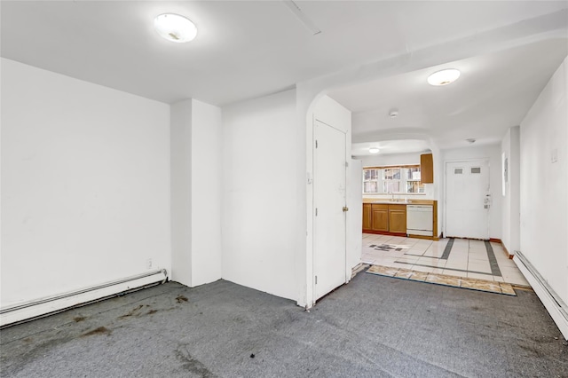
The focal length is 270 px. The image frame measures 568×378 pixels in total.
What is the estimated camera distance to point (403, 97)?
3.43 metres

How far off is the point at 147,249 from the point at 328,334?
2497 mm

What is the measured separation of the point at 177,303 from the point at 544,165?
4.33m

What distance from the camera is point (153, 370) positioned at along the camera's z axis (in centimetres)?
187

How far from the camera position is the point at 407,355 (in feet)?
6.69

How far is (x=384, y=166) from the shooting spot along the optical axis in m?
8.37

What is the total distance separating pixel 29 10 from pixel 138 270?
274 centimetres

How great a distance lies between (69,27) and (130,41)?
386 millimetres

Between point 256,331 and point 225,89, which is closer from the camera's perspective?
point 256,331

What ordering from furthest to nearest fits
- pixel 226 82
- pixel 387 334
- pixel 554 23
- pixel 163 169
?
pixel 163 169 > pixel 226 82 > pixel 387 334 > pixel 554 23

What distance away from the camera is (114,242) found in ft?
10.6

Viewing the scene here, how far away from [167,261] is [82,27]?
9.14 feet

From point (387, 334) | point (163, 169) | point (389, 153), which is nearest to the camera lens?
point (387, 334)

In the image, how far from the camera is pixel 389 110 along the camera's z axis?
3.94m

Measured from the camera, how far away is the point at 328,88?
2.75 metres

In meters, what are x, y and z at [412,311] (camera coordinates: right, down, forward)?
(1.31, 1.25, 2.79)

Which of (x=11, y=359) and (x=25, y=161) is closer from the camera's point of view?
(x=11, y=359)

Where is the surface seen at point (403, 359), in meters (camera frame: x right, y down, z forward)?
(0.87, 1.24, 1.98)

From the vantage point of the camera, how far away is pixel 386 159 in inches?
328

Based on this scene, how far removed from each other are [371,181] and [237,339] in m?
7.35

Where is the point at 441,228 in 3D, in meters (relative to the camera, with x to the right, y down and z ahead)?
(4.11, 1.03, 7.13)

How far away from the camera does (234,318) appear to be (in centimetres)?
262

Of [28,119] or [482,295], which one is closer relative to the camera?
[28,119]
